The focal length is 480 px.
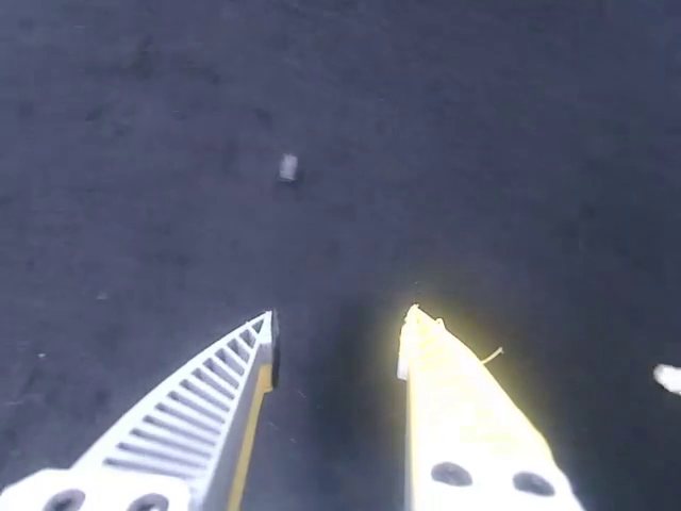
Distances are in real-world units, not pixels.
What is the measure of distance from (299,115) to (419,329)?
9.7cm

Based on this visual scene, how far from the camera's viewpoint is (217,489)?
79 mm

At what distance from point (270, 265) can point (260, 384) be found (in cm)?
6.2

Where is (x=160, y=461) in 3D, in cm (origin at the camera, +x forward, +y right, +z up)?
(7.8, -2.7, -3.4)

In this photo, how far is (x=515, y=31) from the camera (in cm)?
17.6

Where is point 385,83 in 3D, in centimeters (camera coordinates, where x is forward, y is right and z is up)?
(17.7, 2.1, 6.1)

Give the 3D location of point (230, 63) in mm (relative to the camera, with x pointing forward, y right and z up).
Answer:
(188, -38, 72)

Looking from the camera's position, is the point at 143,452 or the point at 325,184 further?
the point at 325,184

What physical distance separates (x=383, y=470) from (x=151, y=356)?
3.32 inches

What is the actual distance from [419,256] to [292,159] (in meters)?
0.058

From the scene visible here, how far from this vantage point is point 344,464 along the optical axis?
14.9cm

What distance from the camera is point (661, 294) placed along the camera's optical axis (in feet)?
0.488

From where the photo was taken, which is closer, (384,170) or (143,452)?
(143,452)

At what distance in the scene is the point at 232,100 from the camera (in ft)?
0.603

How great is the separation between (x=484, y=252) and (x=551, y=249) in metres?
0.021

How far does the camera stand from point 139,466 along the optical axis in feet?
0.251

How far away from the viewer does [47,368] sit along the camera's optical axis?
168 mm

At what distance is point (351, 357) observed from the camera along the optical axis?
0.156 metres

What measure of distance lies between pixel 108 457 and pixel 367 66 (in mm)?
152

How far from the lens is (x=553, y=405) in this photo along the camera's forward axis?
0.145 m

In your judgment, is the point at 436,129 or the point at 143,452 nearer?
the point at 143,452
